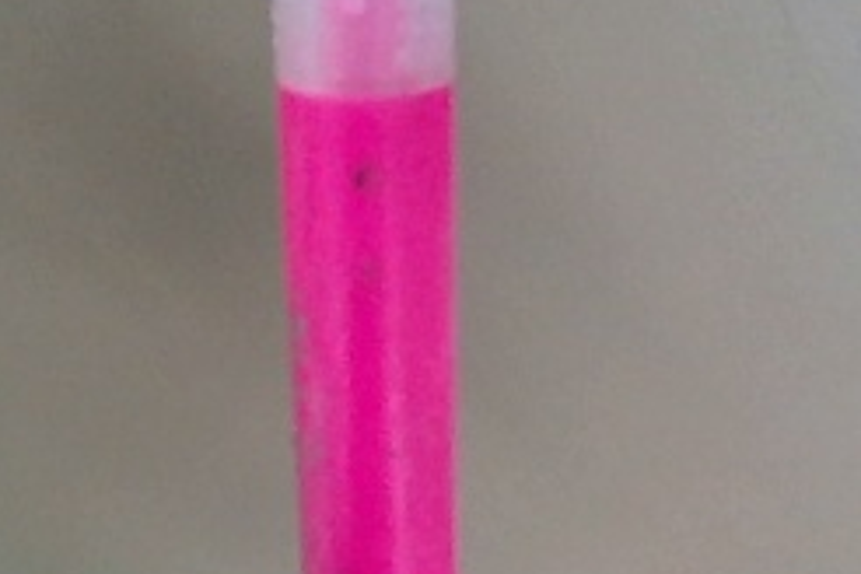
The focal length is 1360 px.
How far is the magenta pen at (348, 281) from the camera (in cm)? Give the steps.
Real size ≈ 1.4 cm
Endpoints: (285, 281), (456, 281)
Apparent size = 456 − 285 = 171 px
Depth = focal length × real size / apparent size = 1360 × 1.4 / 171 = 11.1 cm
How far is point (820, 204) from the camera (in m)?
0.426
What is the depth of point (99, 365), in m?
0.419
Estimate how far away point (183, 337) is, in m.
0.417
